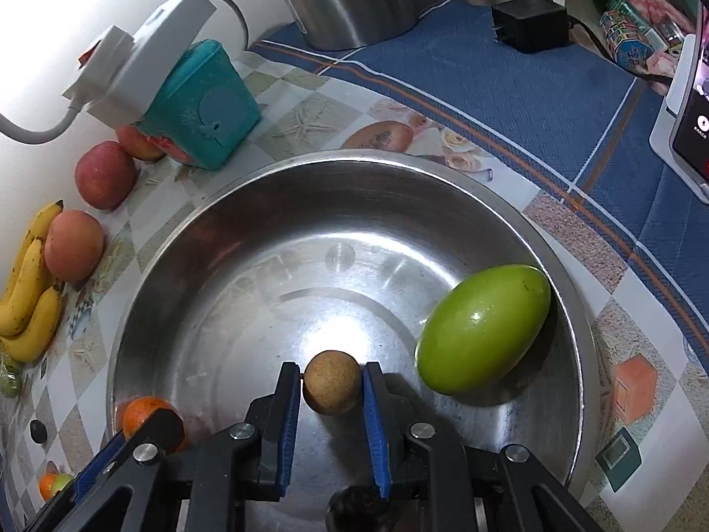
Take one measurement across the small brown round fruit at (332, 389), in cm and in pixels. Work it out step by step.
Actual span ~ 2.5 cm
Edges: (332, 349), (332, 415)
Apparent span = 415 - 349 = 66 px
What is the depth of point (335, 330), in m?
0.144
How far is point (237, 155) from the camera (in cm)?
22.0
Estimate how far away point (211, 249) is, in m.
0.172
